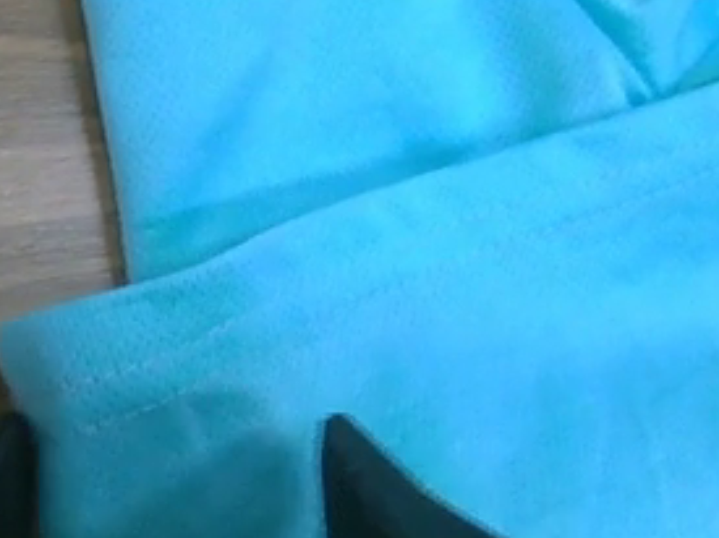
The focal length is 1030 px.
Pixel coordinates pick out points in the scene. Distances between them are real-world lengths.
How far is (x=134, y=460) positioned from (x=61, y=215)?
44 millimetres

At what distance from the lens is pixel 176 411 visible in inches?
5.84

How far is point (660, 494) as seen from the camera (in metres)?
0.192

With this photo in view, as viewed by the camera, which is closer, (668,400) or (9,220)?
(9,220)

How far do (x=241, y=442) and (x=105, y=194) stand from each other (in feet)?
0.160

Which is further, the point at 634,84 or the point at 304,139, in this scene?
the point at 634,84

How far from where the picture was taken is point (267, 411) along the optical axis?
15.5 cm

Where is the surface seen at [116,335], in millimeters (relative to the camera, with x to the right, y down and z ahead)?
(-35, 10, 146)

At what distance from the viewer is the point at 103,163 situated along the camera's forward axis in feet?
0.552

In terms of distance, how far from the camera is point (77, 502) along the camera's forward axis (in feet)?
0.467

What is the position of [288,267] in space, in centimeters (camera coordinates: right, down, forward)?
(-1.1, 0.0, 16.1)

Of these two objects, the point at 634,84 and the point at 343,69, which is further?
the point at 634,84

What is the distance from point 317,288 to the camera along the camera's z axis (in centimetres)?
16.3

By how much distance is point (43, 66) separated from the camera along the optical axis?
0.164 meters

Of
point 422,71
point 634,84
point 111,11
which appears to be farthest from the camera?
point 634,84

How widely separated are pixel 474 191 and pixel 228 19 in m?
0.052

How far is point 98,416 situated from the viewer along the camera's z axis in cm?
14.3

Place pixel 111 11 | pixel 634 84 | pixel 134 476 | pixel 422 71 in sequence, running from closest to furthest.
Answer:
pixel 134 476
pixel 111 11
pixel 422 71
pixel 634 84

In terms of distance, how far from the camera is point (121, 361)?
0.477 ft

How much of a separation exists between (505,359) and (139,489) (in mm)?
69

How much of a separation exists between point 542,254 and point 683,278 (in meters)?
0.034

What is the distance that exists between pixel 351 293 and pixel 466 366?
0.99 inches

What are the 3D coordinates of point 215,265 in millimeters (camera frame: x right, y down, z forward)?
(-22, -1, 155)
